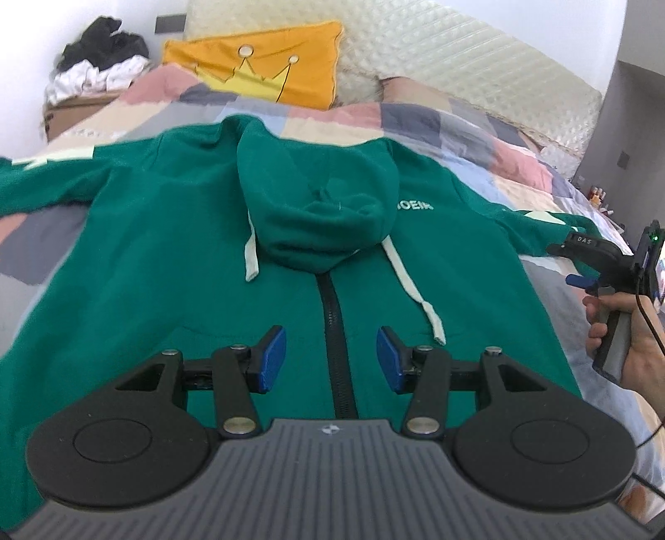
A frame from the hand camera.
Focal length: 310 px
- For this image, determine the depth of point [258, 160]. Measure in mm.
- About 356 millimeters
- For this image, determine the depth of point [327, 290]. Measure in mm.
- About 269 millimeters
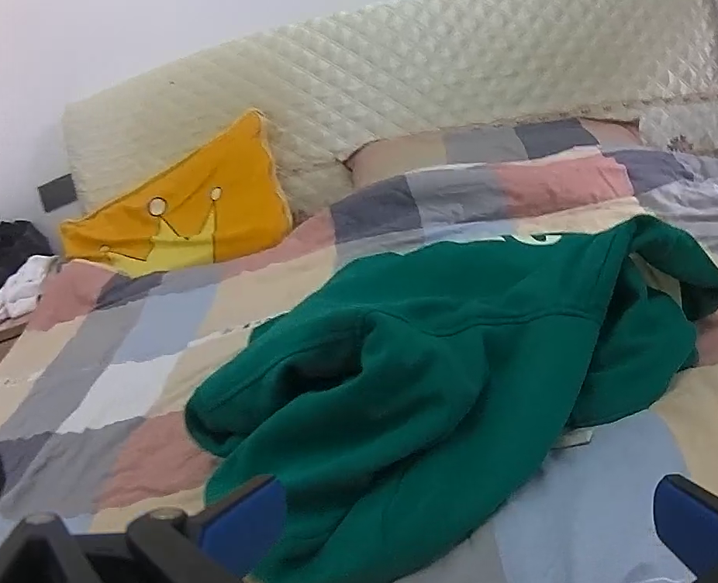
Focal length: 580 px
- For this image, determine the depth of point [501, 36]. Measure in mm.
- About 1239 millimeters
- For this image, determine the depth of point [96, 288]. Measure in mm.
- About 1176 millimeters
